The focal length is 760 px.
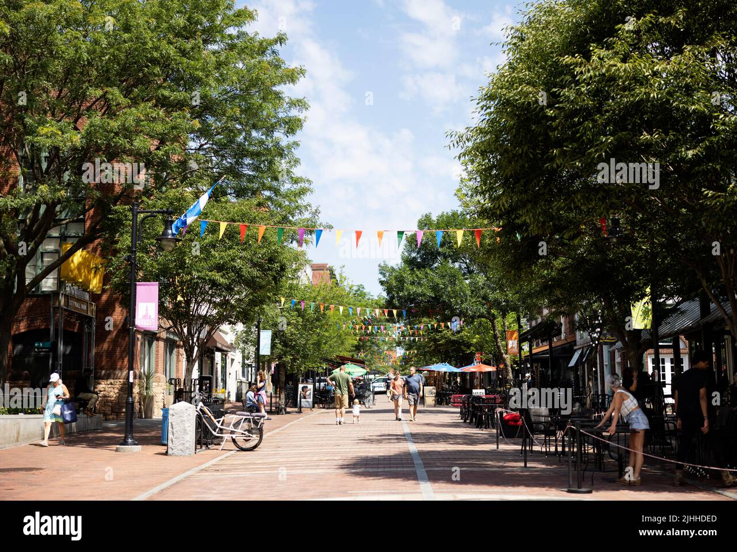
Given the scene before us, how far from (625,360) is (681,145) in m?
26.7

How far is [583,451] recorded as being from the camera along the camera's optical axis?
1576 cm

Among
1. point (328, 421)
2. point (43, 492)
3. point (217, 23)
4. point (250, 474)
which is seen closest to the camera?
point (43, 492)

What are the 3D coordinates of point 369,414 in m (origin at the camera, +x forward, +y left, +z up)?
(36.50, -0.03, -6.68)

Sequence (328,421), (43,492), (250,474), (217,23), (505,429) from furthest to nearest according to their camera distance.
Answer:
1. (328,421)
2. (217,23)
3. (505,429)
4. (250,474)
5. (43,492)

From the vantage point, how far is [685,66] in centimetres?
1106

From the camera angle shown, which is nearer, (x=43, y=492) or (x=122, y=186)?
(x=43, y=492)

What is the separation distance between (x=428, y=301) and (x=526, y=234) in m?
26.5

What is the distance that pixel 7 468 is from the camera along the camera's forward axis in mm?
13833

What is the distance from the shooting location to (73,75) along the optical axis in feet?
69.9

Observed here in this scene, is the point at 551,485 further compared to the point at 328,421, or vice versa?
the point at 328,421

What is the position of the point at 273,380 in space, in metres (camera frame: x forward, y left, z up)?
(59.05, 7.36, -8.15)

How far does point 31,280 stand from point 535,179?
17.5 meters

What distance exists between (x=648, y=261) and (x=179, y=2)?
15.6 metres

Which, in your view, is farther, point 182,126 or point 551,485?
point 182,126

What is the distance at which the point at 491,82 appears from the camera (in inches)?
513

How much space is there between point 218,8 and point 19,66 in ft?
20.3

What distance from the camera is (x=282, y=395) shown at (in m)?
46.8

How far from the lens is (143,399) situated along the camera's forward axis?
30470mm

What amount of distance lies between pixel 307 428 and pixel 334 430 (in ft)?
6.80

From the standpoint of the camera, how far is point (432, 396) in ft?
195

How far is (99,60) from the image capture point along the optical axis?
21296mm

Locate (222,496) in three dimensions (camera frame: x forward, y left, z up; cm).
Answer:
(1016, 195, -295)
